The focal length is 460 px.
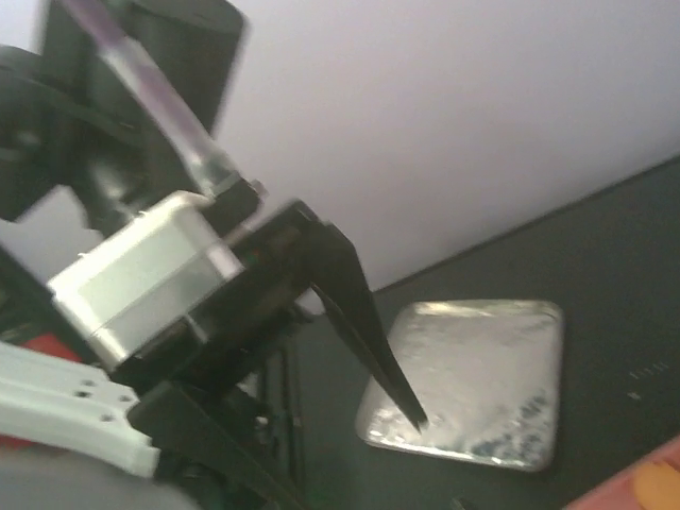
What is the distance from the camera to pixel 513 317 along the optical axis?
0.488 meters

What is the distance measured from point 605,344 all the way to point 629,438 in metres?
0.095

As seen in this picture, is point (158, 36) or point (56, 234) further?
point (56, 234)

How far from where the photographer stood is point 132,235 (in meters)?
0.120

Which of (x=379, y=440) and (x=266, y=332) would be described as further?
(x=379, y=440)

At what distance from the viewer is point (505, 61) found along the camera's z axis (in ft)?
1.824

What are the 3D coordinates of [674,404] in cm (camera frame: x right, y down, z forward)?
(27.0, 12.1, 35.2)

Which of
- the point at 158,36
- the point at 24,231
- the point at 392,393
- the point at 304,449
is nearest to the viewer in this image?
the point at 158,36

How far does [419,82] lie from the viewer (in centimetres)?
55.9

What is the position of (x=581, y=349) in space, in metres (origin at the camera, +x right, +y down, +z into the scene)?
(0.232, 0.090, 0.426)

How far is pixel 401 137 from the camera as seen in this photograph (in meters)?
0.594

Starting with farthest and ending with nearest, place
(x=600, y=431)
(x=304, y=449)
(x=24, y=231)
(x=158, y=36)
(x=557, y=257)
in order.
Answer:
(x=24, y=231) > (x=557, y=257) > (x=304, y=449) > (x=600, y=431) > (x=158, y=36)

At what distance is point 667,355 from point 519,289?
0.538ft

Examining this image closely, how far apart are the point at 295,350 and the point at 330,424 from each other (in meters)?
0.141

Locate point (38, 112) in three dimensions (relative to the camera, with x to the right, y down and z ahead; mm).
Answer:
(-120, -57, 189)

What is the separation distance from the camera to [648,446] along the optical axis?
1.105 feet

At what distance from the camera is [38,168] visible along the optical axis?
19.8cm

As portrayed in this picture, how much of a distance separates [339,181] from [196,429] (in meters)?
0.485

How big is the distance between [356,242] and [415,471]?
341 mm

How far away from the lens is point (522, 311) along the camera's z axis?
0.488 metres

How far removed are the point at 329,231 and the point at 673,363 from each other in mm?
369

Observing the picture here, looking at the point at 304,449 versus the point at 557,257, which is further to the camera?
the point at 557,257

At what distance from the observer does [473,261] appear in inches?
23.24
